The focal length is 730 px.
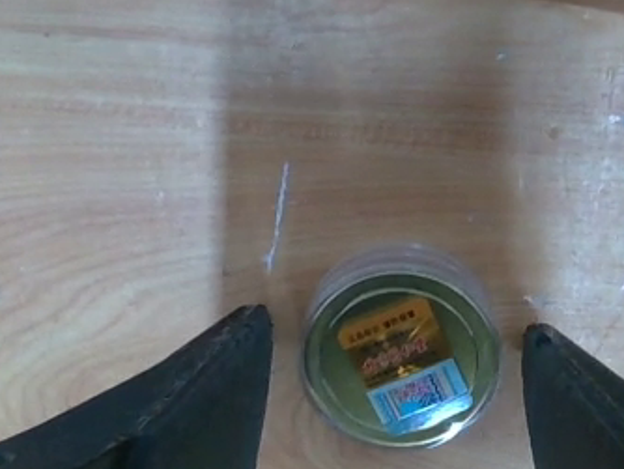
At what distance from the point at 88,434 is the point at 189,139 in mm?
70

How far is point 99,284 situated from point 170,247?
18 mm

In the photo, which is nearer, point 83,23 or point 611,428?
point 611,428

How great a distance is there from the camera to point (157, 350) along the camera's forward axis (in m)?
0.158

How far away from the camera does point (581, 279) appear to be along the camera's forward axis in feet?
0.468

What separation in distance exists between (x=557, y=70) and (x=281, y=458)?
10.0 centimetres

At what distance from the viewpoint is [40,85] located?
145 millimetres

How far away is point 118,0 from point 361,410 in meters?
0.089

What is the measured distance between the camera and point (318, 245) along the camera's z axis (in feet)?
0.483

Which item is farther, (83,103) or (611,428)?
(83,103)

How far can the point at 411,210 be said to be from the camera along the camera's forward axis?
0.143m

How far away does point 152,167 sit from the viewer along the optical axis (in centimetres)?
14.7

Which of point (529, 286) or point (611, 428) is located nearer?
point (611, 428)

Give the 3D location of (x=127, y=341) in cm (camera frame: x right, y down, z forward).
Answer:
(-3.8, 2.3, 15.9)

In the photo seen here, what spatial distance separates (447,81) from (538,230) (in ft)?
0.113

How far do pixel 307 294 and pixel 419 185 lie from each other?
3.2 cm

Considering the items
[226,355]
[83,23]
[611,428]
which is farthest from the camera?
[83,23]

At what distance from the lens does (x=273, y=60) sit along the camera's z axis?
5.44 inches

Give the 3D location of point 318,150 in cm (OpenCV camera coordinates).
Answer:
(0.2, -1.6, 14.2)

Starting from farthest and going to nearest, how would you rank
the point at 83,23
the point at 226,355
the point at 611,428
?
the point at 83,23, the point at 226,355, the point at 611,428

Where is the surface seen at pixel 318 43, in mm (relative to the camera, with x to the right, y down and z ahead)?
(1, -35, 136)

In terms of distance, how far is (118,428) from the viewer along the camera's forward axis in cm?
9.1

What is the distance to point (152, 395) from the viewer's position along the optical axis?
10.3 centimetres
